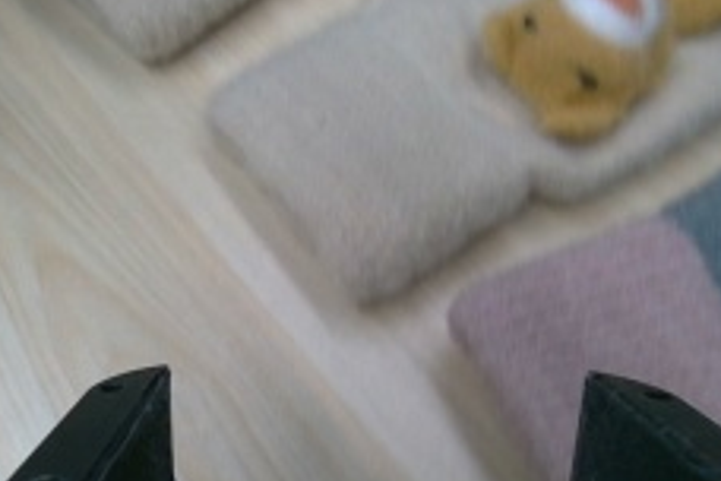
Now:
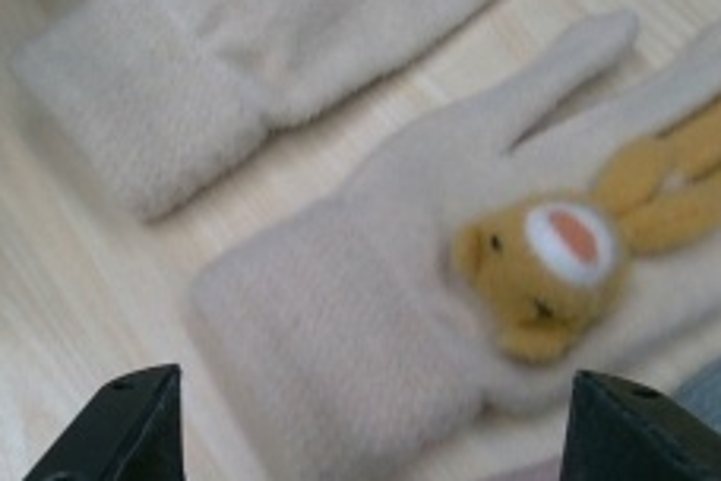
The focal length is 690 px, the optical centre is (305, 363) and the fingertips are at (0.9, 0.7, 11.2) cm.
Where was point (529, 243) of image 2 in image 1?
[567, 10]
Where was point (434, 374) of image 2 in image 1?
[476, 159]
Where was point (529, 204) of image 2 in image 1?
out of view
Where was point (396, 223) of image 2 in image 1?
[419, 24]
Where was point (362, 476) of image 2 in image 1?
[405, 265]
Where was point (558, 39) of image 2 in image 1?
out of view
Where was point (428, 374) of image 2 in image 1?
[469, 159]
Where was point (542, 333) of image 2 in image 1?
[588, 109]
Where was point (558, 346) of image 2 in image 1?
[606, 119]
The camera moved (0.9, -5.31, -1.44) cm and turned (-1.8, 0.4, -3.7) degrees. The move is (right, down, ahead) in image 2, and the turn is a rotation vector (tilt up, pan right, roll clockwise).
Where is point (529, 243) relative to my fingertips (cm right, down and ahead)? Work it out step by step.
In image 1: (567, 10)
Lens distortion: small
Without the rotation = (567, 10) rotated by (1.8, -0.4, 3.7) degrees = (589, 1)
Shift in y = 1 - 243 = -242 px
Pixels from centre = 1 - 363 = -362 px
Depth = (focal length · move down - pixels from centre · move ahead) / shift = (690 · (-5.31) - (-362) · (-1.44)) / (-242) = (-3663.9 - 521.28) / (-242) = -4185.18 / (-242) = 17.3 cm
Right of the camera = (x - centre x) · depth / focal length = (529 - 305) · 17.3 / 690 = 5.6 cm
Down from the camera = (y - centre y) · depth / focal length = (243 - 363) · 17.3 / 690 = -3.0 cm
Offset = (right, down, depth) - fingertips = (5.6, -3.0, 17.3) - (0.9, 0.7, 11.2) = (4.7, -3.7, 6.1) cm
Would closing now pinch that exact spot? no
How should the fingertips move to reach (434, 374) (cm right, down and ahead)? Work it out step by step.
In image 1: (476, 159)
Lens distortion: small
Without the rotation = (476, 159) rotated by (1.8, -0.4, 3.7) degrees = (486, 147)
Shift in y = 147 - 374 = -227 px
Pixels from centre = 147 - 363 = -216 px
Depth = (focal length · move down - pixels from centre · move ahead) / shift = (690 · (-5.31) - (-216) · (-1.44)) / (-227) = (-3663.9 - 311.04) / (-227) = -3974.94 / (-227) = 17.5 cm
Right of the camera = (x - centre x) · depth / focal length = (434 - 305) · 17.5 / 690 = 3.3 cm
Down from the camera = (y - centre y) · depth / focal length = (374 - 363) · 17.5 / 690 = 0.3 cm
Offset = (right, down, depth) - fingertips = (3.3, 0.3, 17.5) - (0.9, 0.7, 11.2) = (2.4, -0.4, 6.3) cm
Would closing now pinch that exact spot? no
